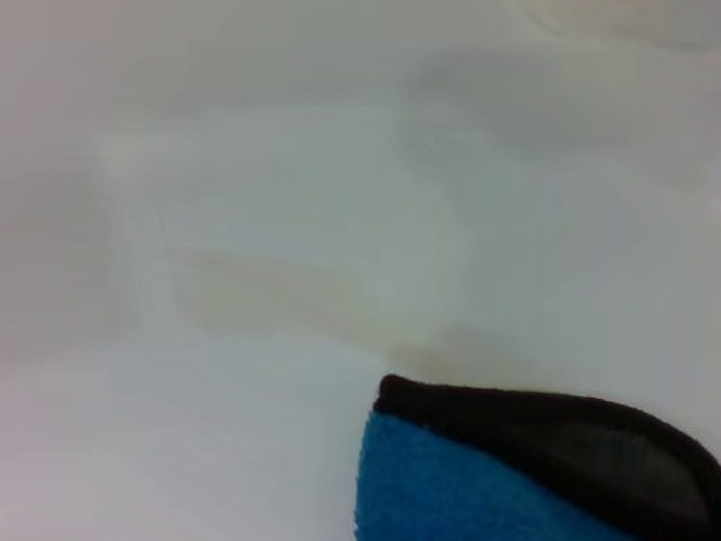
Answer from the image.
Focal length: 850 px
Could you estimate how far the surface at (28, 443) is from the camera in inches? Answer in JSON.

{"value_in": 7.7}

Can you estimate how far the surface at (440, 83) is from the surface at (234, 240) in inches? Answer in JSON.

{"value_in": 2.9}

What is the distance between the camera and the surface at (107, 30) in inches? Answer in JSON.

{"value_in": 9.6}

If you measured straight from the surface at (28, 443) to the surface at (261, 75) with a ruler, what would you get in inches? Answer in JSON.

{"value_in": 4.5}

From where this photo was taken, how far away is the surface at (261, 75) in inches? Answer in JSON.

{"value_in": 9.4}

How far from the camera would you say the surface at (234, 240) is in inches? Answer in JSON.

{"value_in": 8.6}

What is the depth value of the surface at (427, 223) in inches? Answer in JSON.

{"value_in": 8.8}

